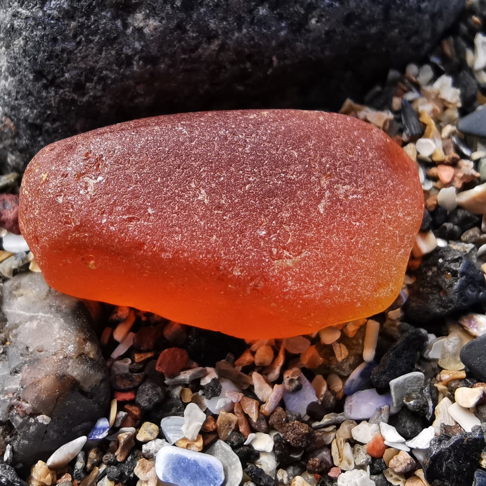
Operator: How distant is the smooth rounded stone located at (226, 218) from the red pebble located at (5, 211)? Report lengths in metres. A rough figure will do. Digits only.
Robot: 0.02
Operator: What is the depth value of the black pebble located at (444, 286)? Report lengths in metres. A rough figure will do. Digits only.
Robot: 0.06
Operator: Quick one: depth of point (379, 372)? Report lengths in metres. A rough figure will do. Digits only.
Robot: 0.06
